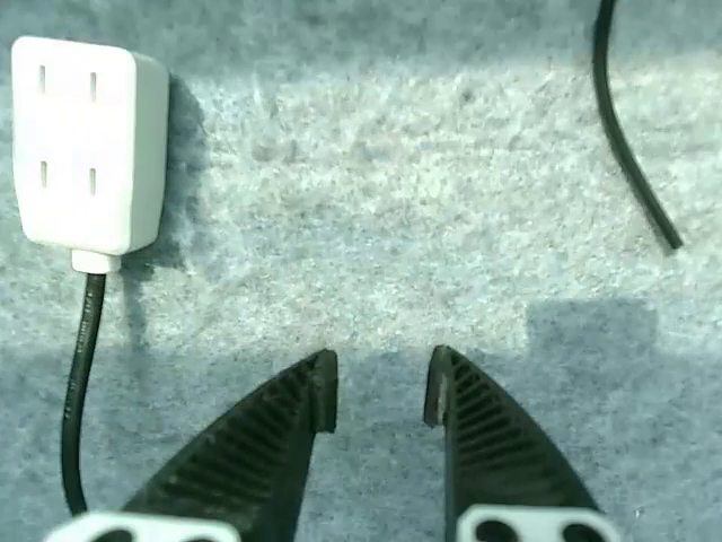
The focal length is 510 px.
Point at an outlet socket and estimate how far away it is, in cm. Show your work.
Position in the image: (88, 141)
Opposite edges: (90, 44), (90, 251)
Apparent span = 251 − 44 = 207 px
True span ≈ 4.8 cm
Depth = focal length × true span / apparent span = 510 × 4.8 / 207 = 11.8 cm
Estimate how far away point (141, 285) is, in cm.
14.9
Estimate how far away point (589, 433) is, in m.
0.162
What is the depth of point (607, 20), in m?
0.126
